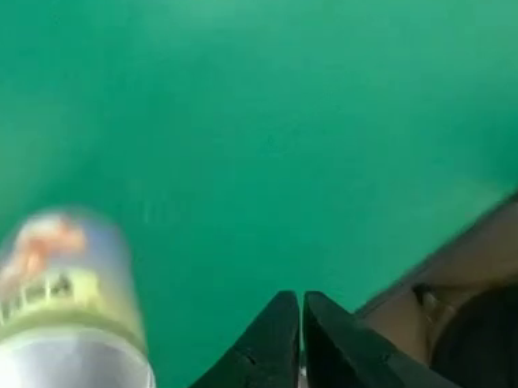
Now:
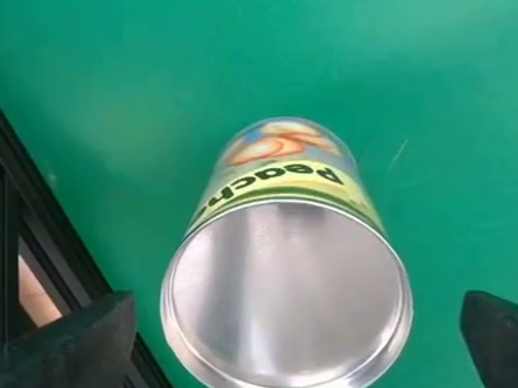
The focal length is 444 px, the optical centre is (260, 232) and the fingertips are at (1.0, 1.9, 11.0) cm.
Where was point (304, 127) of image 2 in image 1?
[50, 225]
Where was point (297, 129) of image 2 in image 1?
[44, 231]
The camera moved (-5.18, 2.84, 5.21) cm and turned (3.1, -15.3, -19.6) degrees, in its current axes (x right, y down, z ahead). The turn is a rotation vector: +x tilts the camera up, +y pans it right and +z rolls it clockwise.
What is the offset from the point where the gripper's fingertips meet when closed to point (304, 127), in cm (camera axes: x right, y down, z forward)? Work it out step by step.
In image 1: (50, 225)
Lens distortion: small
Corrected for the turn = (50, 225) rotated by (-3.1, 15.3, 19.6) degrees = (189, 203)
Shift in x = 189 − 304 = -115 px
Pixels from centre = 189 − 260 = -71 px
Depth = (focal length × move right − pixels from centre × move ahead) ÷ shift = (444 × (-5.18) − (-71) × 5.21) ÷ (-115) = (-2299.92 − (-369.91)) ÷ (-115) = -1930.01 ÷ (-115) = 16.8 cm
Right of the camera = (x − centre x) × depth ÷ focal length = (304 − 260) × 16.8 ÷ 444 = 1.7 cm
Down from the camera = (y − centre y) × depth ÷ focal length = (127 − 232) × 16.8 ÷ 444 = -4.0 cm
From the fingertips = (right, down, depth) − fingertips = (1.7, -4.0, 16.8) − (1.0, 1.9, 11.0) = (0.7, -5.9, 5.8) cm
Between the fingers? no
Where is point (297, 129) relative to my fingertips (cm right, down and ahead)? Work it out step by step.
In image 1: (44, 231)
Lens distortion: small
Corrected for the turn = (44, 231) rotated by (-3.1, 15.3, 19.6) degrees = (182, 207)
Shift in x = 182 − 297 = -115 px
Pixels from centre = 182 − 260 = -78 px
Depth = (focal length × move right − pixels from centre × move ahead) ÷ shift = (444 × (-5.18) − (-78) × 5.21) ÷ (-115) = (-2299.92 − (-406.38)) ÷ (-115) = -1893.54 ÷ (-115) = 16.5 cm
Right of the camera = (x − centre x) × depth ÷ focal length = (297 − 260) × 16.5 ÷ 444 = 1.4 cm
Down from the camera = (y − centre y) × depth ÷ focal length = (129 − 232) × 16.5 ÷ 444 = -3.8 cm
From the fingertips = (right, down, depth) − fingertips = (1.4, -3.8, 16.5) − (1.0, 1.9, 11.0) = (0.4, -5.7, 5.5) cm
Between the fingers? no
